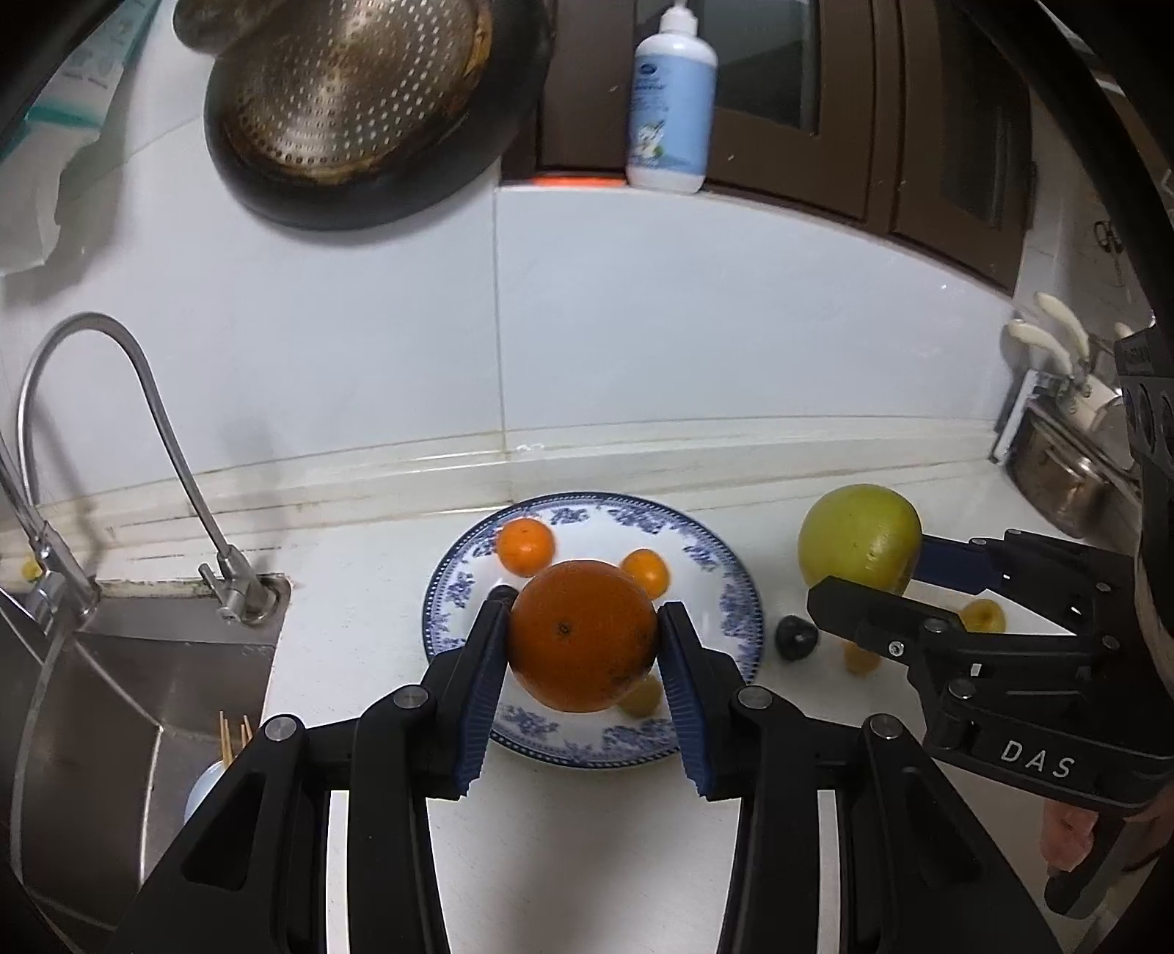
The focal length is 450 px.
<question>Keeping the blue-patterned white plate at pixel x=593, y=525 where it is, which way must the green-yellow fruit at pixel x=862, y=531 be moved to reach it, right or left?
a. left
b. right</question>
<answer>a. left</answer>
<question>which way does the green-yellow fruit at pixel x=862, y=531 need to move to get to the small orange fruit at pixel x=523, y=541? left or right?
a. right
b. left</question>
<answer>b. left</answer>
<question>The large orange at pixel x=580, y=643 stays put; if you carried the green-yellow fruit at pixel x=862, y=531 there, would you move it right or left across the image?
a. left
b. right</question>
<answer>a. left</answer>
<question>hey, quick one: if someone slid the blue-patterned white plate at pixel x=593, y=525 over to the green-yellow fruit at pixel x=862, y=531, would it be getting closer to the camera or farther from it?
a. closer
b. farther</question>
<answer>a. closer</answer>
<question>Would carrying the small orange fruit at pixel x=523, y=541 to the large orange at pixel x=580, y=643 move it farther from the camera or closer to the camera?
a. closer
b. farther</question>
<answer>a. closer</answer>
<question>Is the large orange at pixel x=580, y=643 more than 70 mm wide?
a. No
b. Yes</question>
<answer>a. No</answer>
